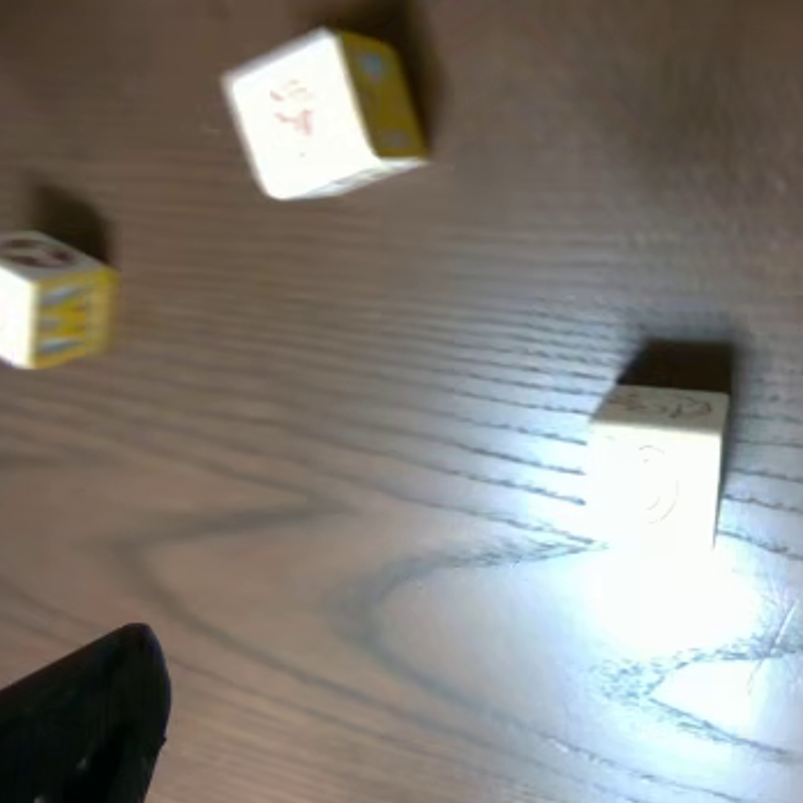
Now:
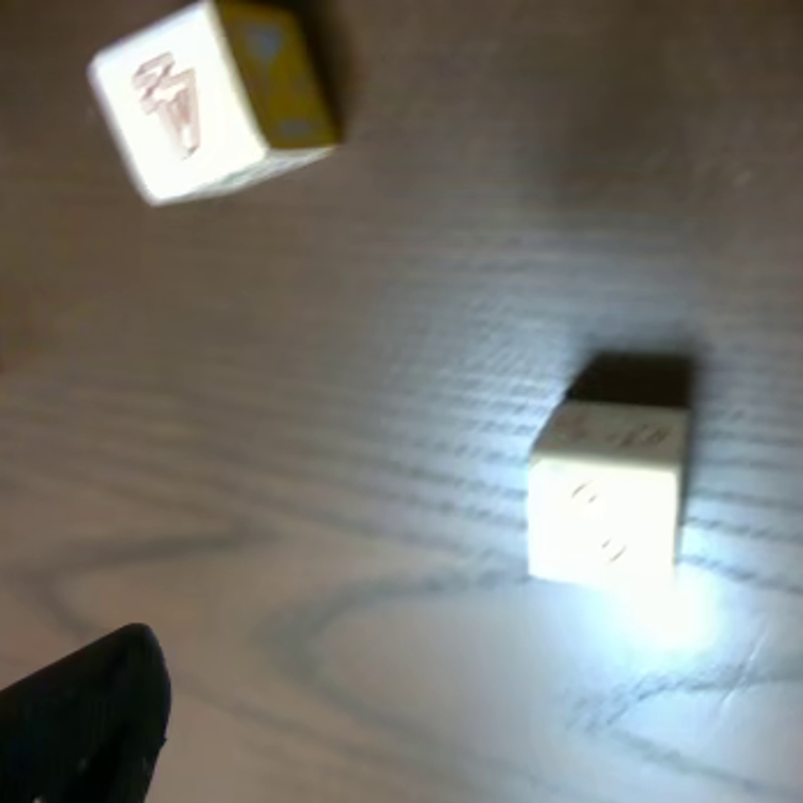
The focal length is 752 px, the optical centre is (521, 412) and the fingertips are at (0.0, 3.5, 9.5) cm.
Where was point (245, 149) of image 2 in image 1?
[356, 158]
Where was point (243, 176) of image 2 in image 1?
[349, 181]
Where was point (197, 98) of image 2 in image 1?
[317, 114]
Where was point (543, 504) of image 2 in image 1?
[598, 471]
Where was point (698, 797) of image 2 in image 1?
[730, 765]
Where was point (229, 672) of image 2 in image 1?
[295, 640]
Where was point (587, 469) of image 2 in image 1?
[639, 435]
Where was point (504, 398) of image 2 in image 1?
[562, 382]
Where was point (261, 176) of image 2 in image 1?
[365, 181]
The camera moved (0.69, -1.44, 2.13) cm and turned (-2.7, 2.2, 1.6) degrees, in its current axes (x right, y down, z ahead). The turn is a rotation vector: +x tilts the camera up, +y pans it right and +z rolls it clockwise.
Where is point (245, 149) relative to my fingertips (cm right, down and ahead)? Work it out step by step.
Match in image 1: (356, 158)
Lens distortion: small
Corrected for the turn = (356, 158) rotated by (2.7, -2.2, -1.6) degrees = (315, 120)
Shift in x = 315 − 245 = 70 px
Pixels from centre = 315 − 521 = -206 px
Depth = (focal length × move right − pixels from centre × move ahead) / shift = (752 × 0.69 − (-206) × 2.13) / 70 = (518.88 − (-438.78)) / 70 = 957.66 / 70 = 13.7 cm
Right of the camera = (x − centre x) × depth / focal length = (245 − 521) × 13.7 / 752 = -5.0 cm
Down from the camera = (y − centre y) × depth / focal length = (149 − 412) × 13.7 / 752 = -4.8 cm
Offset = (right, down, depth) − fingertips = (-5.0, -4.8, 13.7) − (0.0, 3.5, 9.5) = (-5.0, -8.3, 4.2) cm
Would the fingertips close on that exact spot? no
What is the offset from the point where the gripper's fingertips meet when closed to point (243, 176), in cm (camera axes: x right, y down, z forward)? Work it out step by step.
Match in image 1: (349, 181)
Lens distortion: small
Corrected for the turn = (349, 181) rotated by (2.7, -2.2, -1.6) degrees = (308, 145)
Shift in x = 308 − 243 = 65 px
Pixels from centre = 308 − 521 = -213 px
Depth = (focal length × move right − pixels from centre × move ahead) / shift = (752 × 0.69 − (-213) × 2.13) / 65 = (518.88 − (-453.69)) / 65 = 972.57 / 65 = 15.0 cm
Right of the camera = (x − centre x) × depth / focal length = (243 − 521) × 15.0 / 752 = -5.5 cm
Down from the camera = (y − centre y) × depth / focal length = (176 − 412) × 15.0 / 752 = -4.7 cm
Offset = (right, down, depth) − fingertips = (-5.5, -4.7, 15.0) − (0.0, 3.5, 9.5) = (-5.5, -8.2, 5.5) cm
Would the fingertips close on that exact spot? no
